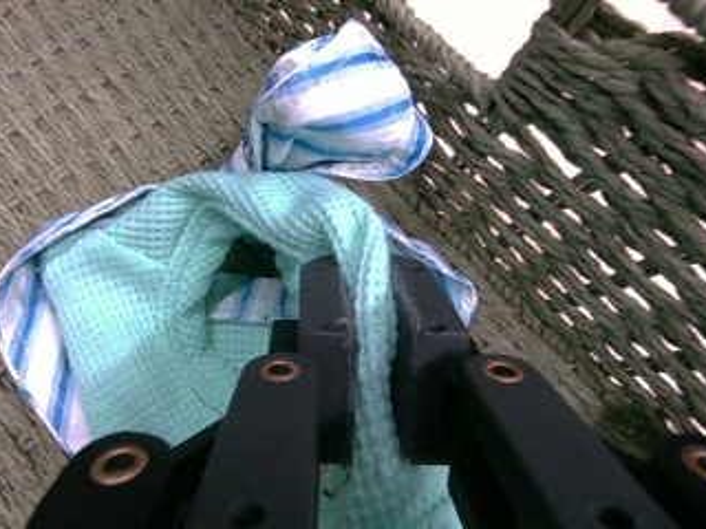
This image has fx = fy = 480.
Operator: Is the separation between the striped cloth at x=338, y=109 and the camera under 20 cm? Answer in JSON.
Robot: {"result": true}
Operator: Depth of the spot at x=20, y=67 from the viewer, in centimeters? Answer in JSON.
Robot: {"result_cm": 18}
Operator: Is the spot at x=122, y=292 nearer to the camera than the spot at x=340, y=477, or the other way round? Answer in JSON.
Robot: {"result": "spot at x=340, y=477"}
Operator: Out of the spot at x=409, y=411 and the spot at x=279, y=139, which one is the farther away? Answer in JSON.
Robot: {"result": "spot at x=279, y=139"}
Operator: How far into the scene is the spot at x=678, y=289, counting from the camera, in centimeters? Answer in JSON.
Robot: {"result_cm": 13}
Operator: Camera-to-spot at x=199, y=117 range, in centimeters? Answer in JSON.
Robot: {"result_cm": 19}
